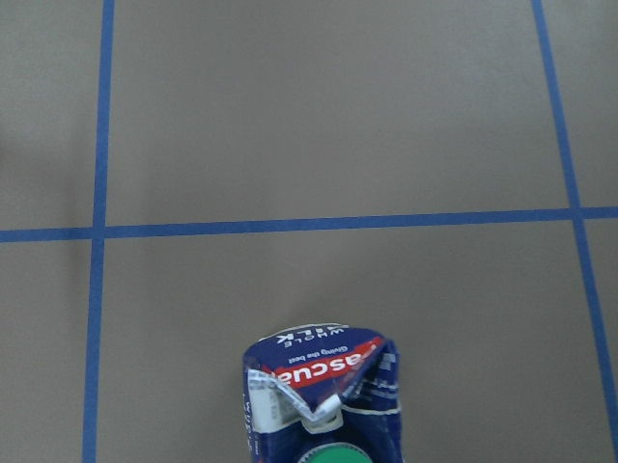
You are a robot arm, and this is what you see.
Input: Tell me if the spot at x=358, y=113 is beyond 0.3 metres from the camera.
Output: Yes
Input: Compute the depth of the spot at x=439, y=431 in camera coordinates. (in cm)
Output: 34.4 centimetres
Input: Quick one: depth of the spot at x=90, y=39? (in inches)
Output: 15.7 inches
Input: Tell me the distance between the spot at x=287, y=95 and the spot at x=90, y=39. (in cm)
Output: 18.3 centimetres
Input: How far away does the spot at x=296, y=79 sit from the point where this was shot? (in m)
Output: 0.399 metres
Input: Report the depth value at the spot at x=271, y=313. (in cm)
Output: 35.6 centimetres
